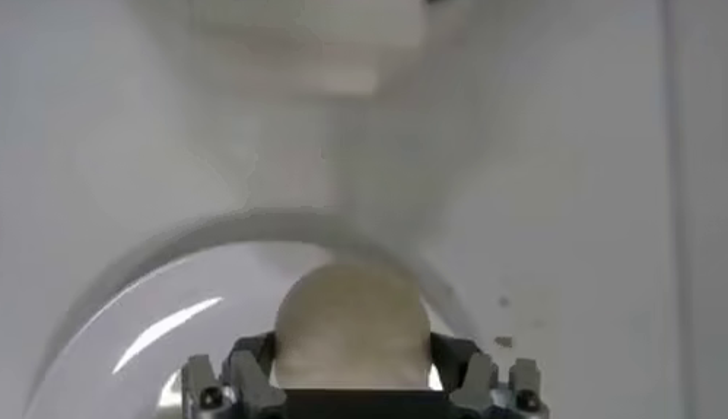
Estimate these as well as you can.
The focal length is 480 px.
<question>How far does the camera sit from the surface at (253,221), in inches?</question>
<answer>The surface at (253,221) sits about 13 in away.</answer>
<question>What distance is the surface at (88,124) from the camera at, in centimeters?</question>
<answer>Approximately 32 cm.</answer>
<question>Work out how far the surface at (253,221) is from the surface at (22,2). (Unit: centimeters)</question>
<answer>Close to 22 cm.</answer>
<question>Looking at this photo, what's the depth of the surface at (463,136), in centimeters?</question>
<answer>Depth: 37 cm.</answer>
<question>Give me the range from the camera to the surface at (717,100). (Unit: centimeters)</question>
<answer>Around 38 cm.</answer>
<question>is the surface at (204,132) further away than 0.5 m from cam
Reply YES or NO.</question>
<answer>NO</answer>
